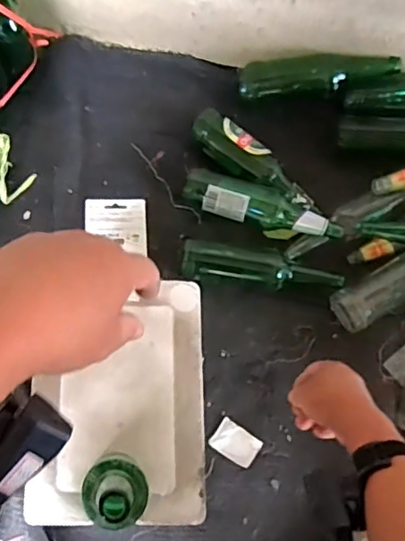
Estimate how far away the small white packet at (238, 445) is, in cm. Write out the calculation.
Edge pixels: (216, 430), (255, 457)
Real size ≈ 7.4 cm
Size in the image = √((255 - 216)² + (457 - 430)²) = 47 px
Focal length ≈ 550 px
Distance = focal length × real size / size in the image = 550 × 7.4 / 47 = 86.6 cm
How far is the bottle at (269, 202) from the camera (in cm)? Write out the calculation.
Edge pixels: (185, 183), (343, 232)
Real size ≈ 27.2 cm
Size in the image = √((343 - 185)² + (232 - 183)²) = 165 px
Distance = focal length × real size / size in the image = 550 × 27.2 / 165 = 90.7 cm
